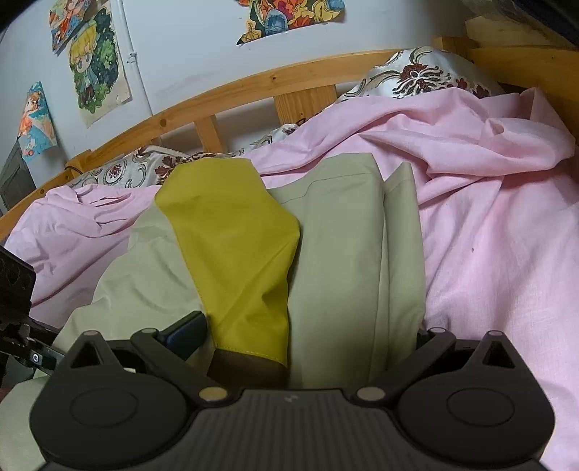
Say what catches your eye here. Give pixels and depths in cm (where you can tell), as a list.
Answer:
- yellow panel [235, 254]
- wooden bed rail [253, 83]: 43.7 cm
- brown hem [246, 370]

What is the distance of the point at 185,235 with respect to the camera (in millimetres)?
167

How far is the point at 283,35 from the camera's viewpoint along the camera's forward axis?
16.53 inches

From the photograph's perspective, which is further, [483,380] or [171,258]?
[171,258]

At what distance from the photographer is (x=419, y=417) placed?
4.4 centimetres

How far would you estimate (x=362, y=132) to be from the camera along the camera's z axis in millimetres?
235

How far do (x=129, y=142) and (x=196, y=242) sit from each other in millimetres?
610

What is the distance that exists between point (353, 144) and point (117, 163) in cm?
58.8

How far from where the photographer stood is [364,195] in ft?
0.44

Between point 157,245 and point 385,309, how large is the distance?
0.15m

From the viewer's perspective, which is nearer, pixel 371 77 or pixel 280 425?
pixel 280 425

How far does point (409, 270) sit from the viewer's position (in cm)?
10.7

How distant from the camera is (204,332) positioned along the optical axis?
4.59 inches

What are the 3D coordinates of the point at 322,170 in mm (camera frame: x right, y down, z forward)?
(20, -52, 168)

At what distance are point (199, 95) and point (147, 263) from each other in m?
0.47

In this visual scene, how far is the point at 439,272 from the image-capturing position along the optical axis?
0.13 metres

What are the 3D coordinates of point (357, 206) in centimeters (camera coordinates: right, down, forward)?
(3.3, -2.2, 13.2)

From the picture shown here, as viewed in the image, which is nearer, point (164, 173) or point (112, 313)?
point (112, 313)
